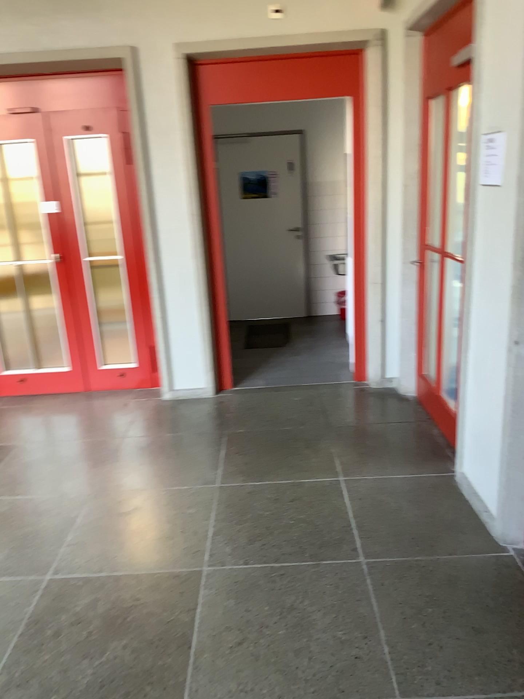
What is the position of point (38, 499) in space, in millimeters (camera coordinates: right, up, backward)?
(-1191, -844, -3109)

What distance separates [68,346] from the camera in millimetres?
4586

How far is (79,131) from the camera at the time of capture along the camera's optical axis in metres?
4.15

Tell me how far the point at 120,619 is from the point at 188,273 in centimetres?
251

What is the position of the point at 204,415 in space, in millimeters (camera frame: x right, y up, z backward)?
(-397, -518, -4113)

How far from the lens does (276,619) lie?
2.15 meters

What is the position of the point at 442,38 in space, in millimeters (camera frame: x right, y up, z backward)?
(936, 1567, -3000)

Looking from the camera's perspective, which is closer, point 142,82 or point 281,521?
point 281,521

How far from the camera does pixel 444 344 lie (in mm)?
3297

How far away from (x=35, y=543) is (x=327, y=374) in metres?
2.76

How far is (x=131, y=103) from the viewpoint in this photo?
3889 millimetres

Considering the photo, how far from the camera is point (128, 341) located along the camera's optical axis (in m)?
4.62

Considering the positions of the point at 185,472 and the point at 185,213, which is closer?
the point at 185,472

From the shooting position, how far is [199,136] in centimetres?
411

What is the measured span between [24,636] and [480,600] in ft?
5.61

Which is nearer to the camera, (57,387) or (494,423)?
(494,423)

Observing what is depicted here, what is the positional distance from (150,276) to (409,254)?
6.16ft

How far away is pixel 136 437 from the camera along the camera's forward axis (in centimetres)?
382

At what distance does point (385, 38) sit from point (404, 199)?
1.04 meters

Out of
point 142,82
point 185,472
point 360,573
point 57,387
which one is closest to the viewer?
point 360,573

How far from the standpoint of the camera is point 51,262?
440 cm

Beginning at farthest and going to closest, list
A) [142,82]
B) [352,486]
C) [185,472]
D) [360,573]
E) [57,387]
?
[57,387] > [142,82] > [185,472] > [352,486] > [360,573]

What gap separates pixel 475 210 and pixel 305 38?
1951mm
